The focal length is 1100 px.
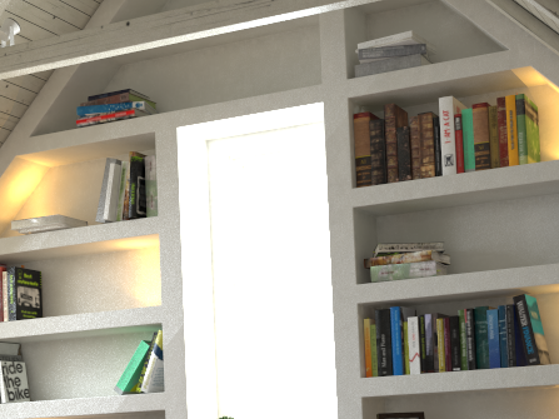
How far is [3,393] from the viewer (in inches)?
175

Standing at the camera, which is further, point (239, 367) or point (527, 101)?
point (239, 367)

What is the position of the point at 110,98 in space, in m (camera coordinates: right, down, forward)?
(-0.63, -0.41, 4.39)

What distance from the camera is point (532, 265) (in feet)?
12.1

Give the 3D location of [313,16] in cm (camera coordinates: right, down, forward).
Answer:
(13, -69, 416)

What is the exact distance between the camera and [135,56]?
455cm

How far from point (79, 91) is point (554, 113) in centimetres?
190

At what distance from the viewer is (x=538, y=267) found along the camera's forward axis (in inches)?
137

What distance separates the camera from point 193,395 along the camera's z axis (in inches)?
160

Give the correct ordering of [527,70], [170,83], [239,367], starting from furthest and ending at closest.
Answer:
[170,83], [239,367], [527,70]

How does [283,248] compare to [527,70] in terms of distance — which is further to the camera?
[283,248]

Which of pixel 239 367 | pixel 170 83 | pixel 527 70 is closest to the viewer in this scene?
pixel 527 70

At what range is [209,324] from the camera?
4219mm

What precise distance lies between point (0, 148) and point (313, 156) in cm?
127

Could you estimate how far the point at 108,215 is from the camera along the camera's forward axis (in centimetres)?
428

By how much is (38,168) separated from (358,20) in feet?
4.91

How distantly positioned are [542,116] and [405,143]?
47 centimetres

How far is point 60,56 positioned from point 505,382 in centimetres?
180

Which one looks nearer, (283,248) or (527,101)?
(527,101)

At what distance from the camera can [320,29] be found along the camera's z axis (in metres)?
4.00

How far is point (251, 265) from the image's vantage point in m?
4.33

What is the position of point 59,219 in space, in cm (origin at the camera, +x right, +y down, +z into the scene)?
(-83, 5, 437)

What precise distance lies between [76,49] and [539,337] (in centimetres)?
178
